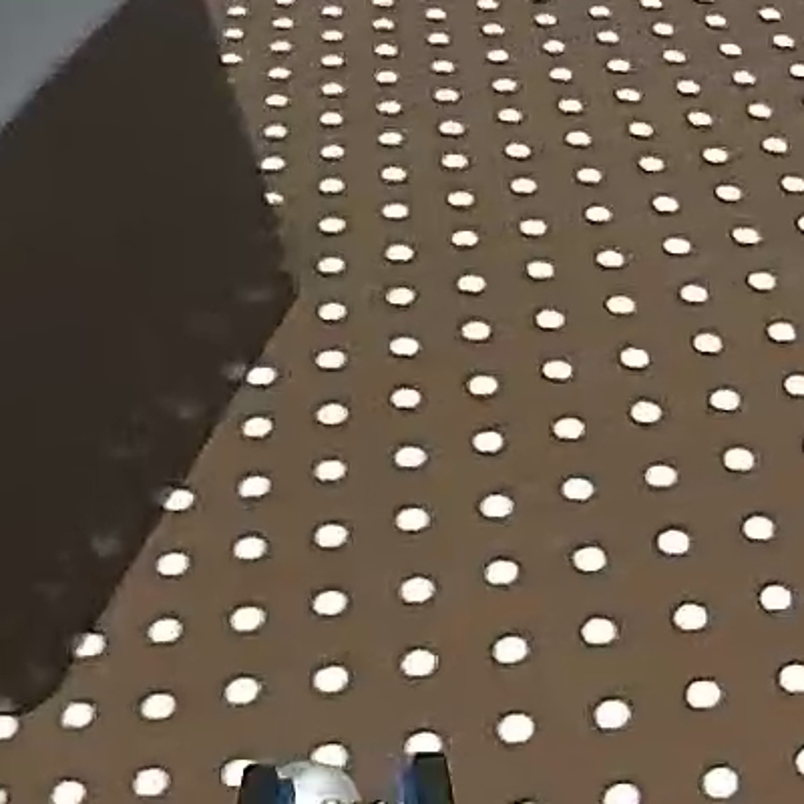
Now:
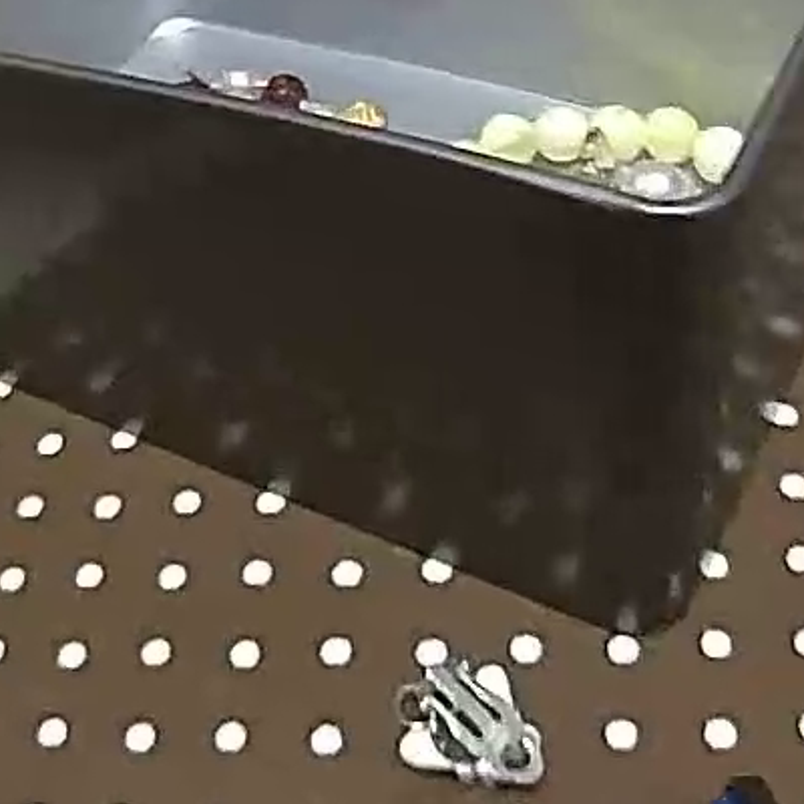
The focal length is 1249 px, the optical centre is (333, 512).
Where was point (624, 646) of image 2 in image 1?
[3, 724]
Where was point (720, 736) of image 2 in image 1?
[68, 796]
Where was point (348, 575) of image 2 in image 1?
out of view
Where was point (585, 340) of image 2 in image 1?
out of view
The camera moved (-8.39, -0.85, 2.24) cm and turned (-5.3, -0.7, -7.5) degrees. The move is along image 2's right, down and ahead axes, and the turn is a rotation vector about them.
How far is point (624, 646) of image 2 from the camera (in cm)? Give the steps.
In image 1: (3, 724)
Lens distortion: too large to triangulate
Depth by eye ≈ 15.2 cm
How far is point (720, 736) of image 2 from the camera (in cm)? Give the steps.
In image 1: (68, 796)
Lens distortion: too large to triangulate
Depth by eye ≈ 14.3 cm
